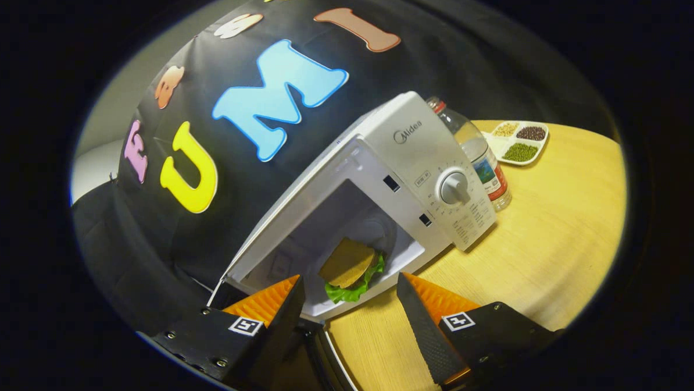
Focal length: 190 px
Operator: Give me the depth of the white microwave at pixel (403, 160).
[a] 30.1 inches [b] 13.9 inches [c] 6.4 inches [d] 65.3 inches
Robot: c
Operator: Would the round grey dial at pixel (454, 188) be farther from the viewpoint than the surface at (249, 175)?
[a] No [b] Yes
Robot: a
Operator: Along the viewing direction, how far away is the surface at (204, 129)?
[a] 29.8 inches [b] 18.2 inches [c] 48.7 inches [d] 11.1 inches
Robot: b
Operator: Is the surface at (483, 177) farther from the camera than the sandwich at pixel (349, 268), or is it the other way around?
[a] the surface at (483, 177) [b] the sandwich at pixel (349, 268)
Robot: b
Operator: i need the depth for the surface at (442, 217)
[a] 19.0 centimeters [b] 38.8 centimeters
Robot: a
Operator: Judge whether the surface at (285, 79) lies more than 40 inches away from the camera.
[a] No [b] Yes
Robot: a
